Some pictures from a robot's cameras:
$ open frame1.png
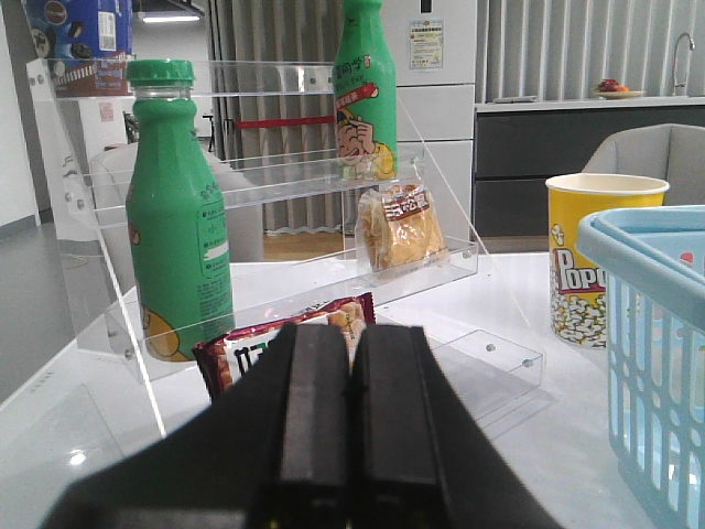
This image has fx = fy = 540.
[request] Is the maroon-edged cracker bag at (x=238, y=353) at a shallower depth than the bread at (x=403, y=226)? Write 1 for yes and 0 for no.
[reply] 1
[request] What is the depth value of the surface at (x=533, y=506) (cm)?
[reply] approximately 6.8cm
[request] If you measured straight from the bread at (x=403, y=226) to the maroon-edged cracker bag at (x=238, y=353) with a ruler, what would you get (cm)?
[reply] approximately 21.9cm
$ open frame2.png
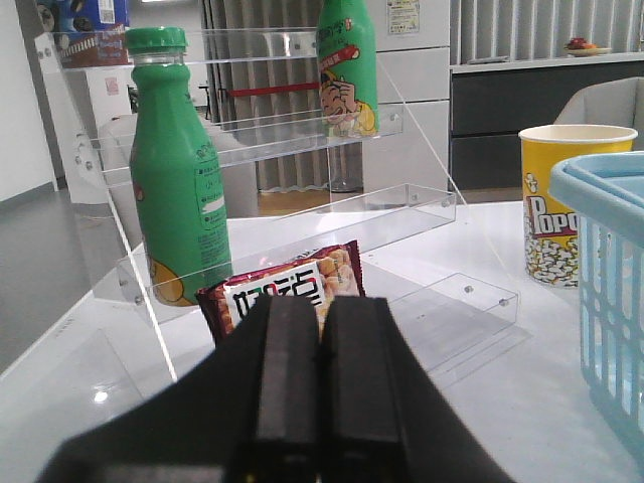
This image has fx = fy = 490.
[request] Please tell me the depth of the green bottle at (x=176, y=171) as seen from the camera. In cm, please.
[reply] approximately 35.5cm
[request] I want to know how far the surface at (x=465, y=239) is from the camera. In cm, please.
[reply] approximately 75.9cm
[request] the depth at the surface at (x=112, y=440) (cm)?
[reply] approximately 6.4cm
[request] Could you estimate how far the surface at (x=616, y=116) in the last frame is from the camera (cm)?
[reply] approximately 153.3cm
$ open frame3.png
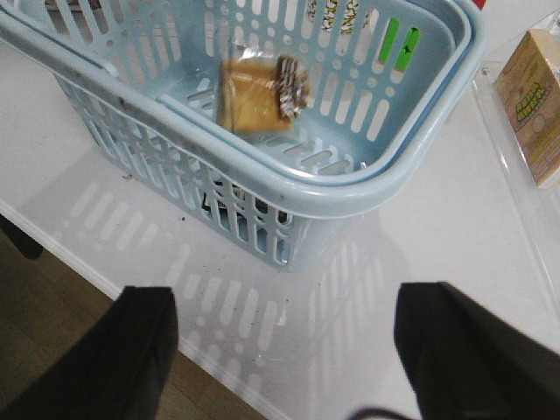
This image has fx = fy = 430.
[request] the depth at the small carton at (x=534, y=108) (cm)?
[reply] approximately 46.1cm
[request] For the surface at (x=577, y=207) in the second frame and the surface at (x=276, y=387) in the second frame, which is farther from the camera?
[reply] the surface at (x=577, y=207) in the second frame
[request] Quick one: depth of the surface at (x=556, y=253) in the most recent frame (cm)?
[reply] approximately 42.5cm
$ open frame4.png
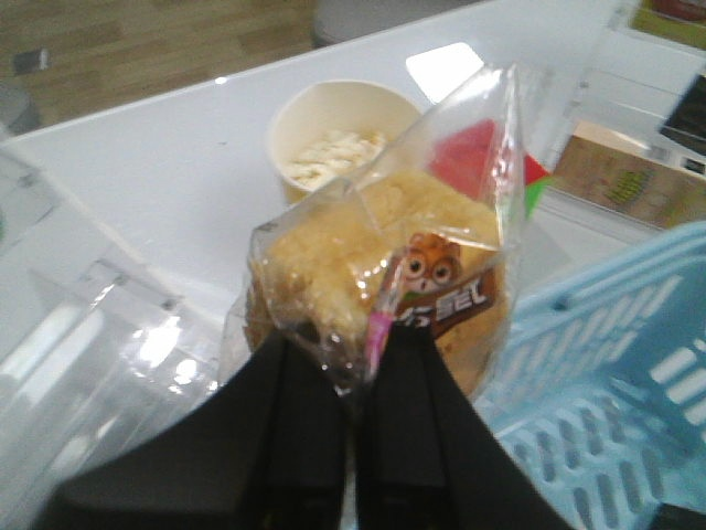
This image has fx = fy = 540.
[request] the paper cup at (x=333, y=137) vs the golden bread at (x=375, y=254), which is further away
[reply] the paper cup
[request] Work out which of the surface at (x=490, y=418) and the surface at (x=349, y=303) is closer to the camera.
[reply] the surface at (x=349, y=303)
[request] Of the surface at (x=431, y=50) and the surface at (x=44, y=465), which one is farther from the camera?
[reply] the surface at (x=431, y=50)
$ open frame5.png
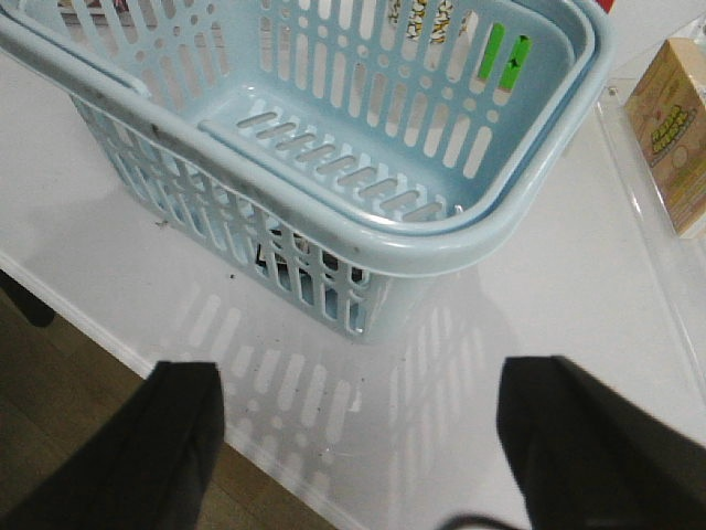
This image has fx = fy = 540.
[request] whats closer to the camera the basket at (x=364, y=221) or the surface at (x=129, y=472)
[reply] the surface at (x=129, y=472)
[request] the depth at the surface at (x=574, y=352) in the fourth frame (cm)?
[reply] approximately 38.4cm
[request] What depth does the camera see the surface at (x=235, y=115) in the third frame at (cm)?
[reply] approximately 41.5cm
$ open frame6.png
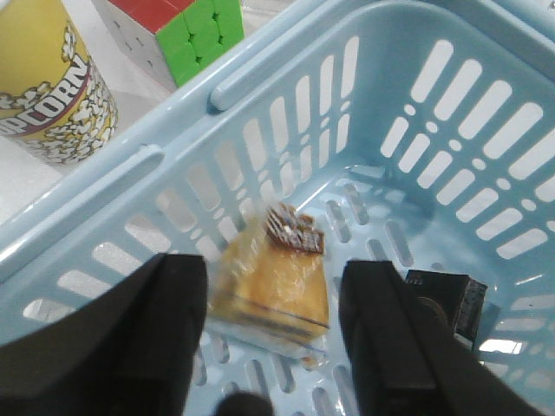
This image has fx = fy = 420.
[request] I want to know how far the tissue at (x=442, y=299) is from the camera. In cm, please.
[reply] approximately 28.4cm
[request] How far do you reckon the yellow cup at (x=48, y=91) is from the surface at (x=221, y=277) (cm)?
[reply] approximately 17.6cm
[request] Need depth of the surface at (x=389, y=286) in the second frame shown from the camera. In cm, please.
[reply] approximately 62.8cm
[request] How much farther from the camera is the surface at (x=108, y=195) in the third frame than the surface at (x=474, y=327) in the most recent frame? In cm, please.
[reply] 14.7cm
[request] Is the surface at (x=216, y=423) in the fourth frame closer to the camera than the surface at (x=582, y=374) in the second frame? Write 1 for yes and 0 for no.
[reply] 1
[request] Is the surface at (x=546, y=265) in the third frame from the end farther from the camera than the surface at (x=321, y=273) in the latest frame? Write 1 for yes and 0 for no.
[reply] 1
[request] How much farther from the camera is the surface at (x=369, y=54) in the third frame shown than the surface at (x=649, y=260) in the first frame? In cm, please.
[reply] 8.7cm
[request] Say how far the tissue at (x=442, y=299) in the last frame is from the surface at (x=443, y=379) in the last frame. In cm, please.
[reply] approximately 23.1cm
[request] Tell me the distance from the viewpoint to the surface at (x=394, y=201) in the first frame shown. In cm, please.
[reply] approximately 51.9cm
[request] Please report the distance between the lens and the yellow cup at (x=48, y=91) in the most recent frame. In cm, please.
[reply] approximately 29.6cm
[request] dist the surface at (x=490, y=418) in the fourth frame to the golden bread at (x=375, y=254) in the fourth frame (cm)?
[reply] approximately 35.1cm
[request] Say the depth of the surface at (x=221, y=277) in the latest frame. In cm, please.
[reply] approximately 27.8cm
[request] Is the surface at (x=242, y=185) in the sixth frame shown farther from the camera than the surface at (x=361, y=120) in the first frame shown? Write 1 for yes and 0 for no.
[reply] 0
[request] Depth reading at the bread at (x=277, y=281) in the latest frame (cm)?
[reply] approximately 27.6cm
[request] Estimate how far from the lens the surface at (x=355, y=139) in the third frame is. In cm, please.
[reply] approximately 45.7cm
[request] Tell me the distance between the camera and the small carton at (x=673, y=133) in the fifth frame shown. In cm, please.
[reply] approximately 46.2cm
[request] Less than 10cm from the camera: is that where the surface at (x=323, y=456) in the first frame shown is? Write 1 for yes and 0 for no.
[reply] 1
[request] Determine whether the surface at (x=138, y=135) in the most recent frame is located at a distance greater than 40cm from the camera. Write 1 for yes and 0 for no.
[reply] 0
